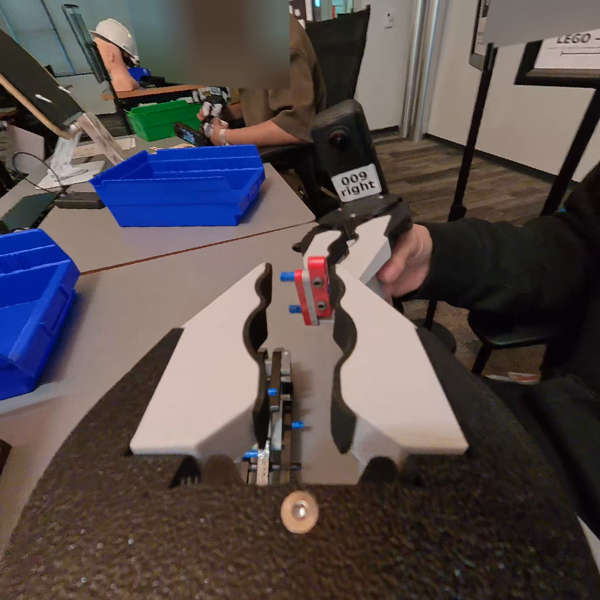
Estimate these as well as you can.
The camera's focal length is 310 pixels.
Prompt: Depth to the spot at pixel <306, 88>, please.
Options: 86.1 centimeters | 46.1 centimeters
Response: 86.1 centimeters

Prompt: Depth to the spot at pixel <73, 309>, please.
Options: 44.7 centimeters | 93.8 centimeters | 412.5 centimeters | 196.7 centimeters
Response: 44.7 centimeters

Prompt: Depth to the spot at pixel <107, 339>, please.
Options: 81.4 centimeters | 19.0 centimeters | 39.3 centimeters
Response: 39.3 centimeters

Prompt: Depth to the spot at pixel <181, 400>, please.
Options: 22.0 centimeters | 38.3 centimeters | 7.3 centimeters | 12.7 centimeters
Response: 7.3 centimeters

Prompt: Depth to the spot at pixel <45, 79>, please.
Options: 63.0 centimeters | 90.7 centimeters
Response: 90.7 centimeters

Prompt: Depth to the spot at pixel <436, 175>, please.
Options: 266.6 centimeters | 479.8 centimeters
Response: 266.6 centimeters

